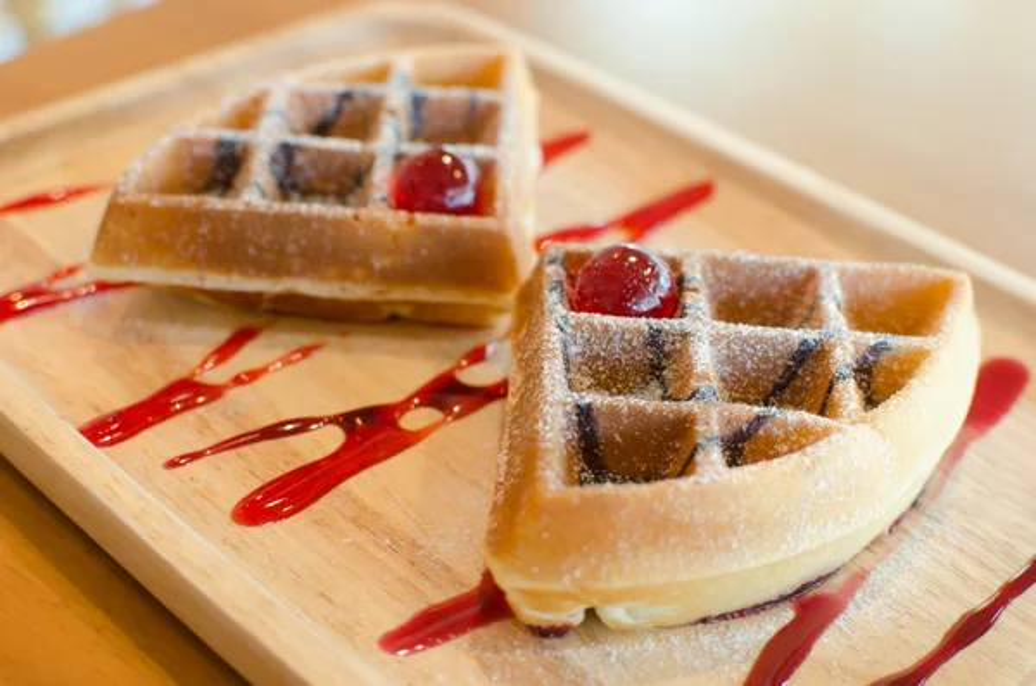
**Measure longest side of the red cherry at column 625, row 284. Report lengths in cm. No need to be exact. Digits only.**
2

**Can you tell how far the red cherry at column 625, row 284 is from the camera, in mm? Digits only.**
332

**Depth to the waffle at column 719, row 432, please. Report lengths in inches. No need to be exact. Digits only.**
12

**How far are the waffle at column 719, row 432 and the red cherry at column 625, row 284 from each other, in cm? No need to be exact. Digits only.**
4

